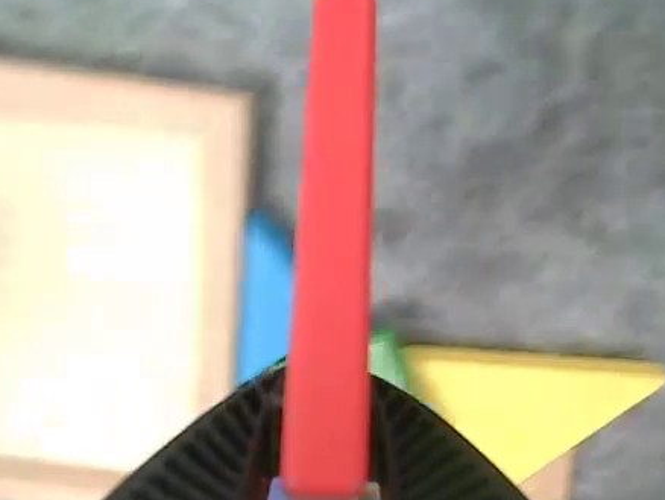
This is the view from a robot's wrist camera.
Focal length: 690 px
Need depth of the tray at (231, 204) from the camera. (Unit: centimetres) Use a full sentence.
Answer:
The camera sees the tray at (231, 204) at a depth of 15.8 centimetres.
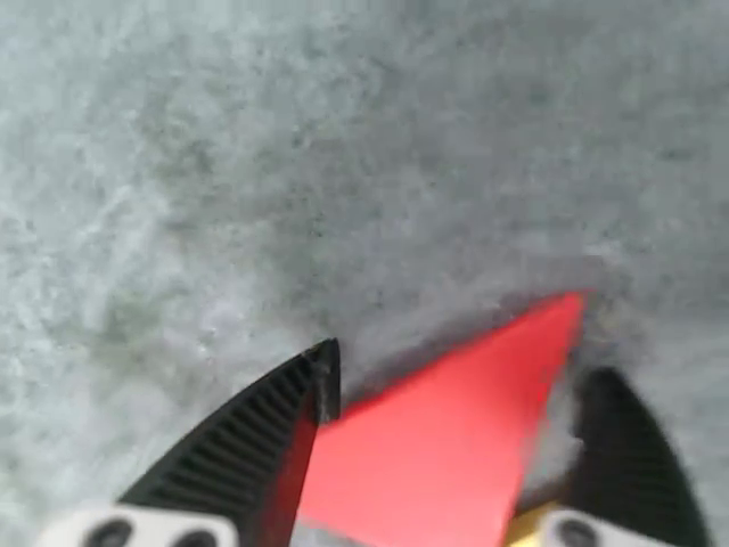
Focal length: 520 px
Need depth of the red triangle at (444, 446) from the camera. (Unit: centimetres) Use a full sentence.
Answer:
The camera sees the red triangle at (444, 446) at a depth of 11.1 centimetres.
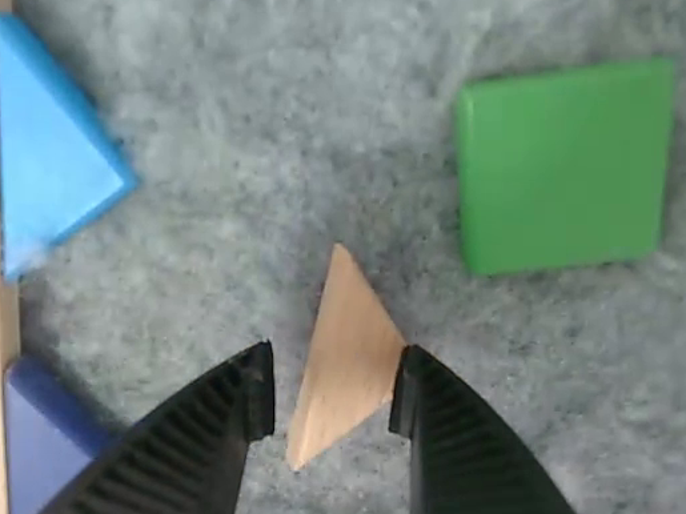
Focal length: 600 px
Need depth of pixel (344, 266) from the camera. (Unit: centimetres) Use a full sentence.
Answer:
The camera sees pixel (344, 266) at a depth of 11.3 centimetres.
